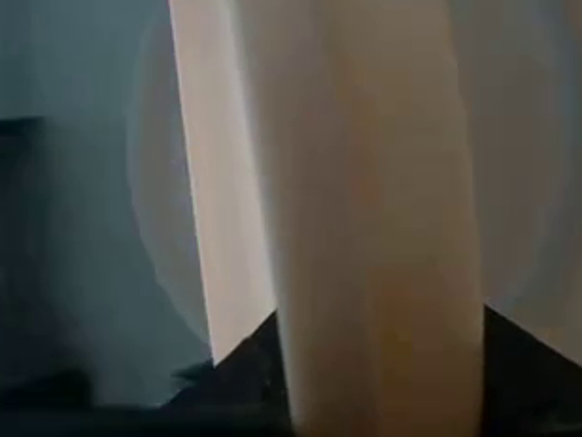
The depth of the surface at x=543, y=36 is 0.328 m.
Looking through the camera, the surface at x=507, y=367 is about 0.067 m away.
By my estimate, the surface at x=310, y=383 is 0.063 m from the camera.
Between the surface at x=541, y=46 and the surface at x=569, y=398, the nearer to the camera turns out to be the surface at x=569, y=398.
The depth of the surface at x=558, y=254 is 0.335 m.
The z-distance from the camera to the surface at x=552, y=296 is 0.340 m.
The surface at x=569, y=398 and the surface at x=507, y=367 sit about 0.008 m from each other.
